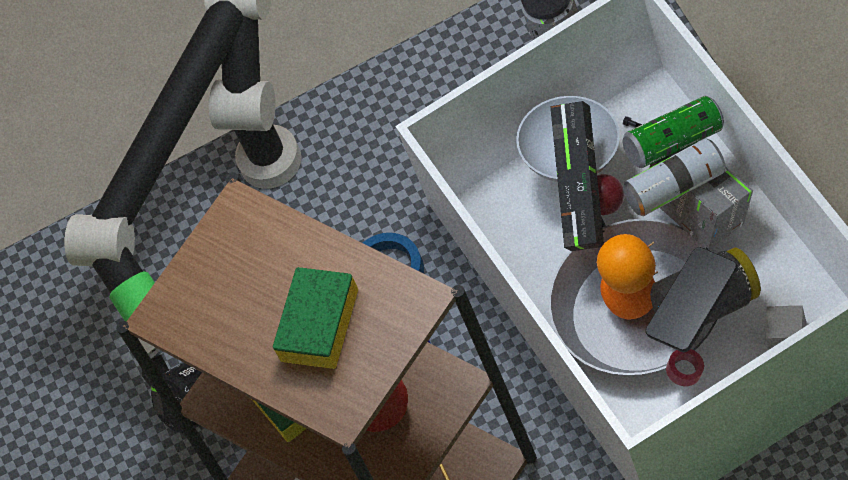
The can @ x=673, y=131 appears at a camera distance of 13.8 ft.
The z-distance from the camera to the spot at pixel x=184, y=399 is 13.4 ft.
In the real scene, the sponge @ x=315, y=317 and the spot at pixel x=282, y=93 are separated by 5.4 ft, point to point.
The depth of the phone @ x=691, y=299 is 13.5 ft.
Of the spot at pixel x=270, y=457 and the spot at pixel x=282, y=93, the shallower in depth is the spot at pixel x=270, y=457.
